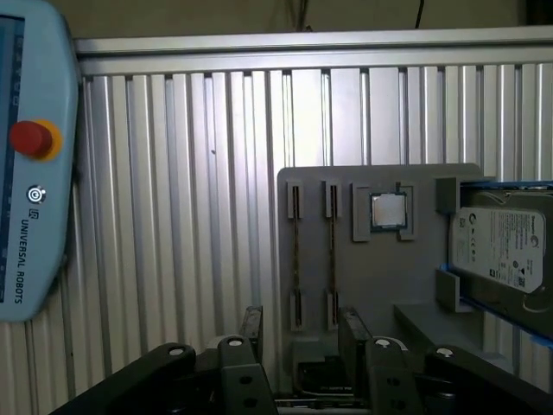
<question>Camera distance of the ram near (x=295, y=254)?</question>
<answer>Close to 13.5 in.</answer>
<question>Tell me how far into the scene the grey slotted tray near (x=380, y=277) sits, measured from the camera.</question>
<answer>13.7 in.</answer>
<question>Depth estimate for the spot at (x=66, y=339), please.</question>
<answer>Somewhere near 14.1 in.</answer>
